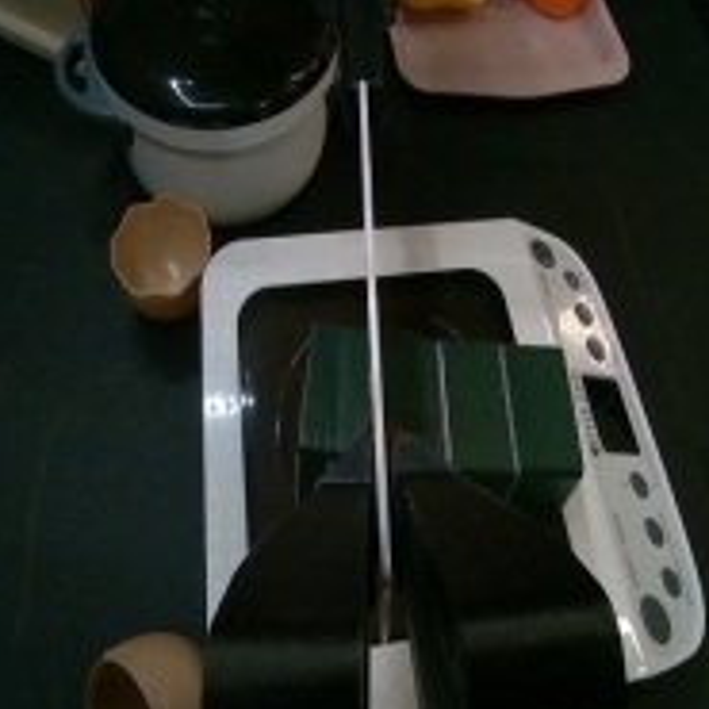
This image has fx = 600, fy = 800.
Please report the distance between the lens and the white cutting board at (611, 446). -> 24.3 cm
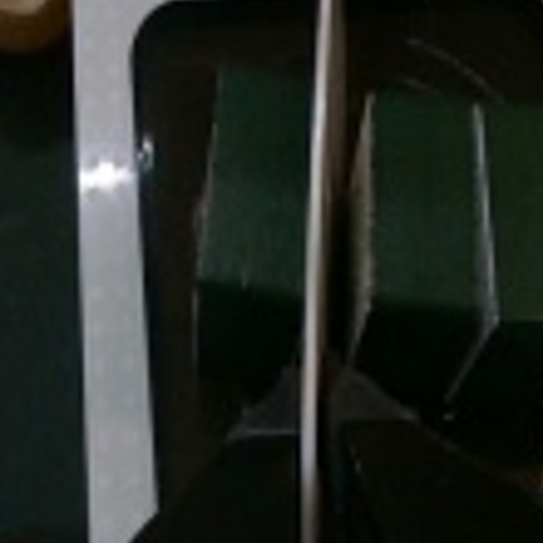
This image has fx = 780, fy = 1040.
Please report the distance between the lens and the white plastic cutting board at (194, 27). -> 20.5 cm
